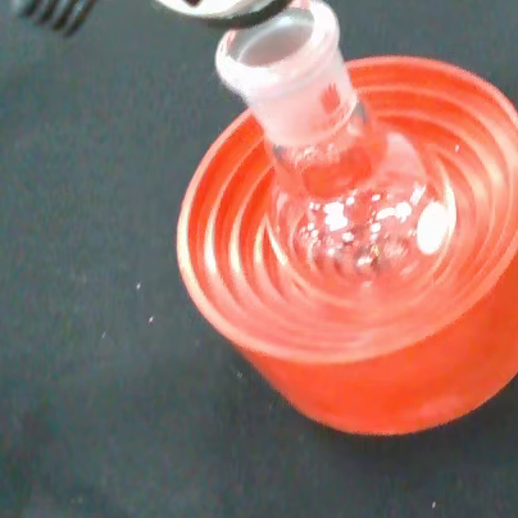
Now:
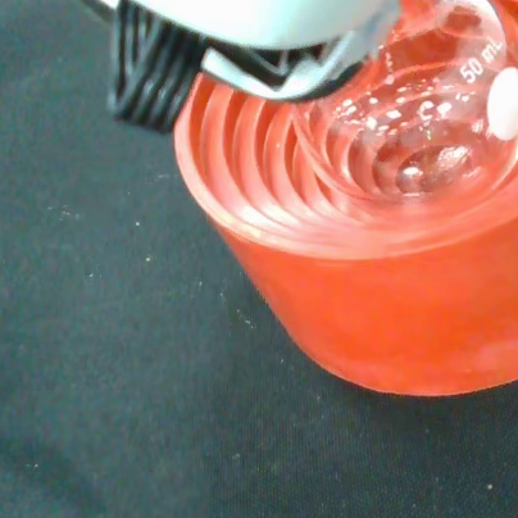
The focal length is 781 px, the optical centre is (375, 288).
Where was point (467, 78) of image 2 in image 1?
[402, 211]
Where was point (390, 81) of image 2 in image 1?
[344, 212]
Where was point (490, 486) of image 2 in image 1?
[434, 504]
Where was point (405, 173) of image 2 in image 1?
[360, 277]
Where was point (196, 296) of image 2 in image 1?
[195, 353]
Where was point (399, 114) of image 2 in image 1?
[352, 236]
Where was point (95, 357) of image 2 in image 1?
[116, 407]
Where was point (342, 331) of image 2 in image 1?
[318, 399]
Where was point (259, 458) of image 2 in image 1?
[258, 489]
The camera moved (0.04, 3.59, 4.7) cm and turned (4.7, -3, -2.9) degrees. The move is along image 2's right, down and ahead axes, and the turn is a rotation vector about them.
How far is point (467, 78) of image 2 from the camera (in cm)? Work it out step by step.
In image 1: (402, 211)
Lens distortion: small
Corrected for the turn = (402, 211) rotated by (-4.7, 3, 2.9) degrees = (445, 278)
Shift in y = 278 − 78 = 200 px
Pixels from centre = 278 − 288 = -10 px
Depth = (focal length × move down − pixels from centre × move ahead) / shift = (781 × 3.59 − (-10) × 4.7) / 200 = (2803.79 − (-47)) / 200 = 2850.79 / 200 = 14.3 cm
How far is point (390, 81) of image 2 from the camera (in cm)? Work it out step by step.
In image 1: (344, 212)
Lens distortion: small
Corrected for the turn = (344, 212) rotated by (-4.7, 3, 2.9) degrees = (387, 276)
Shift in y = 276 − 81 = 195 px
Pixels from centre = 276 − 288 = -12 px
Depth = (focal length × move down − pixels from centre × move ahead) / shift = (781 × 3.59 − (-12) × 4.7) / 195 = (2803.79 − (-56.4)) / 195 = 2860.19 / 195 = 14.7 cm
